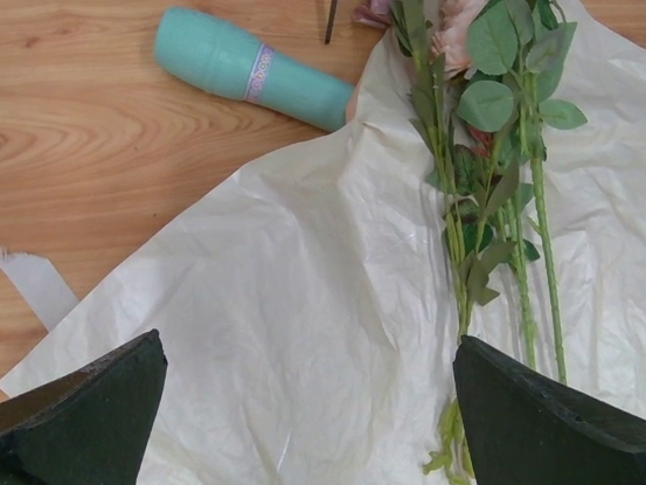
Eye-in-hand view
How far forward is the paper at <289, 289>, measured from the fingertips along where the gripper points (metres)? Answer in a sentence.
Along where the gripper points, the separation between its tips and the paper at <289, 289> is 0.103 m.
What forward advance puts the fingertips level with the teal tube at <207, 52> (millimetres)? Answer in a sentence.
The approach-axis offset between the TCP and the teal tube at <207, 52> is 221 mm.
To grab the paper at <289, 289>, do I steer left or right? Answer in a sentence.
To line up with the paper at <289, 289>, the gripper must shift left.
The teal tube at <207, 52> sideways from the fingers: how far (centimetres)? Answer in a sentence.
The lateral shift required before the jaws line up with the teal tube at <207, 52> is 6.4 cm to the left.
